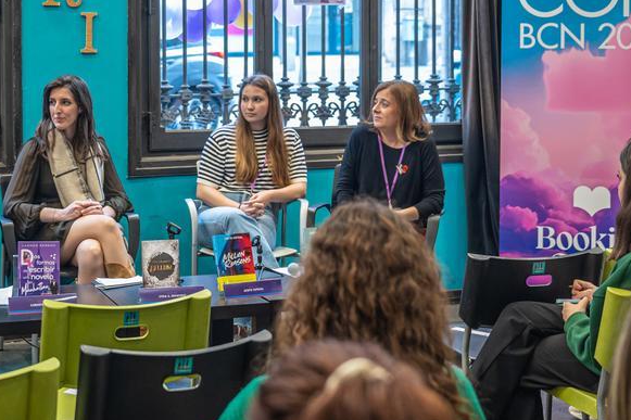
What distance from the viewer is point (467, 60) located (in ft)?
22.7

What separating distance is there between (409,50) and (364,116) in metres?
0.47

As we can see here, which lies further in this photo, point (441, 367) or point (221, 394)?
point (221, 394)

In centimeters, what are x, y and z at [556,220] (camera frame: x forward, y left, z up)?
(648, -121, -5)

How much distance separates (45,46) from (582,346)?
331 centimetres

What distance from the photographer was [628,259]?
11.3 ft

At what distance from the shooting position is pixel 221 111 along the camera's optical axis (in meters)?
6.48

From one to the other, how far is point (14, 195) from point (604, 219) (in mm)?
2971

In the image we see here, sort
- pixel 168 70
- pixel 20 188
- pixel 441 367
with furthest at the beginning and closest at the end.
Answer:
pixel 168 70 > pixel 20 188 > pixel 441 367

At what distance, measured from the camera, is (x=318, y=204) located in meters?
6.57

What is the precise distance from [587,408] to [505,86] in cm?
306

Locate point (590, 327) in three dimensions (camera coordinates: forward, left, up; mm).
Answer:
(3536, -754, -323)

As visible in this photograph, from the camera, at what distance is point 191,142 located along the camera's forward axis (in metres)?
6.32

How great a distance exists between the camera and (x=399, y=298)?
2.13m

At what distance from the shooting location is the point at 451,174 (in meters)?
6.96

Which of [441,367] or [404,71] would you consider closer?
[441,367]

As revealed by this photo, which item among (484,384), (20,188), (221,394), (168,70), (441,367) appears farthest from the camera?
(168,70)

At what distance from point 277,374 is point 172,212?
4903 mm

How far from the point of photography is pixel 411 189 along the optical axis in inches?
230

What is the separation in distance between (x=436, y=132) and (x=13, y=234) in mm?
2598

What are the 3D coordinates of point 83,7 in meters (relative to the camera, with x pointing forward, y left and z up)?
(6.00, 1.12, 0.98)

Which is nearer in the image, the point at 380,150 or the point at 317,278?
the point at 317,278

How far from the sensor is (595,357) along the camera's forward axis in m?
3.50
